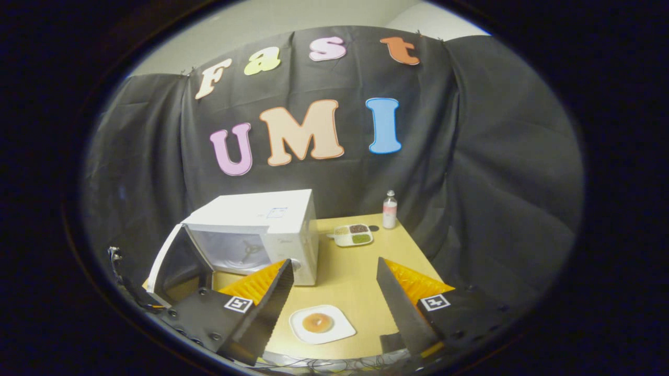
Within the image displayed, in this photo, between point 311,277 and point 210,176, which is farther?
point 210,176

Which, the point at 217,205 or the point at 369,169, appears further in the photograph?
the point at 369,169

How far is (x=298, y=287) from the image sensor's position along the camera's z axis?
0.43m

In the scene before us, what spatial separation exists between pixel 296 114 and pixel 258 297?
78.6 cm

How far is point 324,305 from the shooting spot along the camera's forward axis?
357mm

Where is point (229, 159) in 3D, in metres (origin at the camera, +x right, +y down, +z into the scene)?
(-0.554, -0.191, 0.731)

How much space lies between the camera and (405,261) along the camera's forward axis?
49.4 cm

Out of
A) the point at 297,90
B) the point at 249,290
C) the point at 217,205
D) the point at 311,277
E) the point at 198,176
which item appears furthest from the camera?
the point at 198,176

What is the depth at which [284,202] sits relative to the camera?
0.51 m

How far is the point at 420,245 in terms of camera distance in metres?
0.90

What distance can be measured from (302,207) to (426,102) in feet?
2.69

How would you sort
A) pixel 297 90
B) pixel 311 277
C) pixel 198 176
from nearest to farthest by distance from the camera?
pixel 311 277 < pixel 297 90 < pixel 198 176

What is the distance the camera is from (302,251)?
0.37m

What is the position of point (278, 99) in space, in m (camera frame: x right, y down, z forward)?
(-0.269, -0.498, 0.653)

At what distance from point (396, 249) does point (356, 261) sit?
0.17 meters

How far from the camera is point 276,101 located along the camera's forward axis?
0.66 m

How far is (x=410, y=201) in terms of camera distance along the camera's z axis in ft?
2.73

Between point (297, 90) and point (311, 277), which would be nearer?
point (311, 277)

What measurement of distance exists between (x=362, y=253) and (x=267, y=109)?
833 millimetres

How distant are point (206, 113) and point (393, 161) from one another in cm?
107.0

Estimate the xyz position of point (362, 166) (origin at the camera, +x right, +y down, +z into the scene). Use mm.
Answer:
(131, -135, 781)

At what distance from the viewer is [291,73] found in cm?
60.6

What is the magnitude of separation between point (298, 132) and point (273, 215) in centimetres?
48.0
